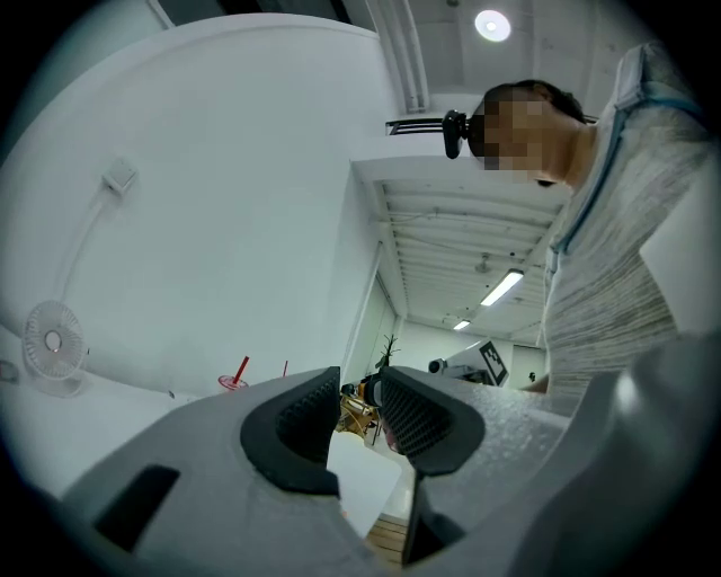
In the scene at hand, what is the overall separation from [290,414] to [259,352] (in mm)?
888

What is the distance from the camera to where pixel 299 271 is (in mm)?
958

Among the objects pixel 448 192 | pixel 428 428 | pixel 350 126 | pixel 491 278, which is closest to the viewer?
pixel 428 428

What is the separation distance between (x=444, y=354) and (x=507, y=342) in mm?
2257

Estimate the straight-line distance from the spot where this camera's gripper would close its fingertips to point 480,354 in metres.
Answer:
0.150

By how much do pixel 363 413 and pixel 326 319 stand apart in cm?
115.3

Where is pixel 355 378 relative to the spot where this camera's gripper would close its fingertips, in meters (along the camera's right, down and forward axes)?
(-0.088, 1.604, 2.682)

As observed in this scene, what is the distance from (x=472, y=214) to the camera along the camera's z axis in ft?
5.209

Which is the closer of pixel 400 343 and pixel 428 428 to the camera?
pixel 428 428

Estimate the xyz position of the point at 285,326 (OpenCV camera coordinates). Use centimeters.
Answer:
(-42.3, 23.9, 91.3)

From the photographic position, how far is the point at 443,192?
4.939 ft

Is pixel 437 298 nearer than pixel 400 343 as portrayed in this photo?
Yes

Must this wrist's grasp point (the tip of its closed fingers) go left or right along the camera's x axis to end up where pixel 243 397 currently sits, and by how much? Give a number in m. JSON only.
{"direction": "left", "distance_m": 0.061}

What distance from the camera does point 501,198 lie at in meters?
1.278

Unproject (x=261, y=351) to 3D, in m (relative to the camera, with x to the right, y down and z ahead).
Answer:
(-0.498, 0.339, 0.767)

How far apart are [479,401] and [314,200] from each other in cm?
112.5

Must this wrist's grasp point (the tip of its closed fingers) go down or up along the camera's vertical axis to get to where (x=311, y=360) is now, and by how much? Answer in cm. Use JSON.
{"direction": "down", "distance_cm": 51.0}

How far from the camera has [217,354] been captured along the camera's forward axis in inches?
21.62

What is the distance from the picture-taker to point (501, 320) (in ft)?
11.621

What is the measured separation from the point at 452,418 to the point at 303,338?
1145mm

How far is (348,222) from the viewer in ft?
4.547

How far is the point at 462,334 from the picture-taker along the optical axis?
463.2cm

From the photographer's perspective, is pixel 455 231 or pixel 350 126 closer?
pixel 350 126

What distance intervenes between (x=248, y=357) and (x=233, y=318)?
0.942 feet

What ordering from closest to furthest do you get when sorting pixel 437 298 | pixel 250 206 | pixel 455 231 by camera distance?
pixel 250 206
pixel 455 231
pixel 437 298

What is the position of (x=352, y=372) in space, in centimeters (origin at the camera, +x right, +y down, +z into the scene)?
(-12.8, 143.3, 259.0)

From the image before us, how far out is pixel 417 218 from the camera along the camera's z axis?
191.5 centimetres
